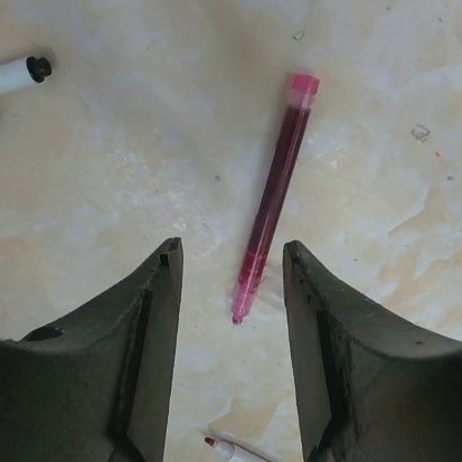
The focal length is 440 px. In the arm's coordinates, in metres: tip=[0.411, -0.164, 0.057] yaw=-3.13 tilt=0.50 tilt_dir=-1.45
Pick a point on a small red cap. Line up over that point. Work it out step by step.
Small red cap: at (304, 83)
Going straight down, the gripper lands at: (241, 207)
Gap right in the image ≈ 0.025 m
Gap up in the image ≈ 0.052 m
Image right, in the arm's axes = (cos(yaw), sin(yaw)) = (cos(-3.13), sin(-3.13)) = (-1.000, -0.012)
Image up, in the arm's axes = (-sin(yaw), cos(yaw)) = (0.012, -1.000)
Move = gap right × image right + gap up × image up = 0.025 × (-1.000, -0.012) + 0.052 × (0.012, -1.000) = (-0.024, -0.052) m
Goal = tip + move = (0.411, -0.164) + (-0.024, -0.052) = (0.387, -0.216) m
Length of the move = √((-0.024)² + (-0.052)²) = 0.057 m
Lined up before moving (within 0.02 m)? 0.057 ≥ 0.02, so no
